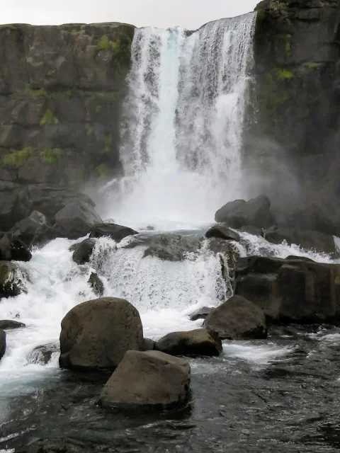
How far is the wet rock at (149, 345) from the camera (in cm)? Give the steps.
Edges: (141, 344), (154, 344)
True size ≈ 30.0 cm
Size in pixels = 154 - 141 = 13 px
Focal length ≈ 610 px
Distance = focal length * true size / size in pixels = 610 * 30.0 / 13 = 1407.7 cm
